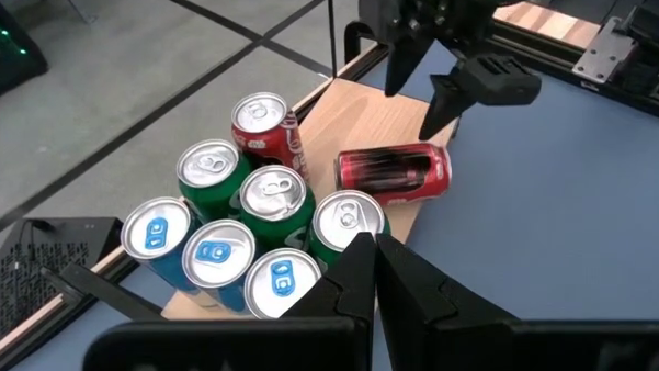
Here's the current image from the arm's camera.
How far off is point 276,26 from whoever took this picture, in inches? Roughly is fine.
84 in

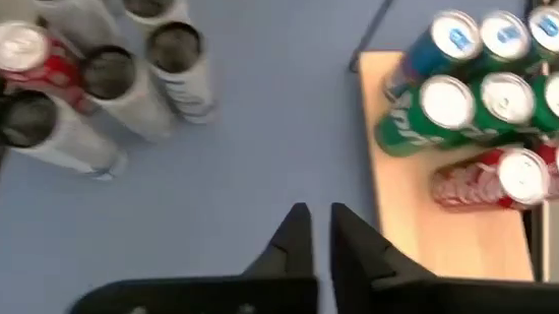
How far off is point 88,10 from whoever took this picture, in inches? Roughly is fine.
14 in

